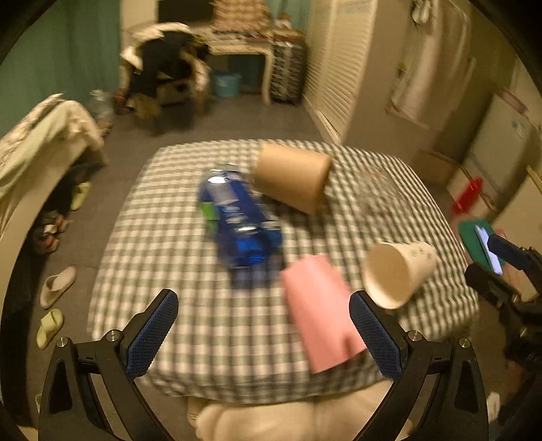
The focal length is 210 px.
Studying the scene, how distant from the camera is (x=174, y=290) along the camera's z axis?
0.208 metres

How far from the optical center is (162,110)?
1.787m

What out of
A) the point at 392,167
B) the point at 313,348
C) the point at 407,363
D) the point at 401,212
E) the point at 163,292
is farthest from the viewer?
the point at 392,167

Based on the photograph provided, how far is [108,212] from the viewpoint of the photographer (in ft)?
3.046

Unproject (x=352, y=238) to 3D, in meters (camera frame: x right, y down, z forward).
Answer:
(0.120, 0.009, 0.263)

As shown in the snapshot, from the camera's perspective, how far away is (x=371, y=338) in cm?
7.9

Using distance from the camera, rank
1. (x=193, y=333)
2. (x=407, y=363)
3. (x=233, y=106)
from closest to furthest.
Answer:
(x=407, y=363), (x=193, y=333), (x=233, y=106)

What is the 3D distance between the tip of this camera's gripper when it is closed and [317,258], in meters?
0.075

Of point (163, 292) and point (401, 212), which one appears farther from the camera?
point (401, 212)

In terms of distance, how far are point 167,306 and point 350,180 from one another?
1.130 feet

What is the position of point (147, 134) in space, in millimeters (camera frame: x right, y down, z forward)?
(-999, -852, 1463)

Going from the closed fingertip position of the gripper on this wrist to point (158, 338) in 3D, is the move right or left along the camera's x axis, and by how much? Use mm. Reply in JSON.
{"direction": "left", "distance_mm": 49}

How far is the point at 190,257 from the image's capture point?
234 millimetres

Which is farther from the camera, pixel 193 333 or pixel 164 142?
pixel 164 142

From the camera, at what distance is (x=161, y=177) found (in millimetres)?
318

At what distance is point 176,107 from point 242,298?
2322mm

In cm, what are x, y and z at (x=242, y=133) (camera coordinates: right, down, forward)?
(-16.2, -76.1, 147.4)

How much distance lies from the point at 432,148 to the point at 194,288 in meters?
1.735

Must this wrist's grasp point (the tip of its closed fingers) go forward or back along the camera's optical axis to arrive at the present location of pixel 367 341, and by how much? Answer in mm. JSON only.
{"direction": "back", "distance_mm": 48}

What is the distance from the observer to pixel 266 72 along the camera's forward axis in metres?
1.636

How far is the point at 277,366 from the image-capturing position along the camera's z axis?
0.168 m

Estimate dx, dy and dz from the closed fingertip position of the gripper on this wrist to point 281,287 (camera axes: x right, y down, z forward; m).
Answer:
(0.020, 0.024, 0.089)

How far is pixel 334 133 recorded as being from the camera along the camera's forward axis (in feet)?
4.236

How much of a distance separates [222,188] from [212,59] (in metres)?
2.542

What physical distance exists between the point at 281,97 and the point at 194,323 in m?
2.272

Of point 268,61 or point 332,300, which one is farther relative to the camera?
point 268,61

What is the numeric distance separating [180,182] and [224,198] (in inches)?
5.87
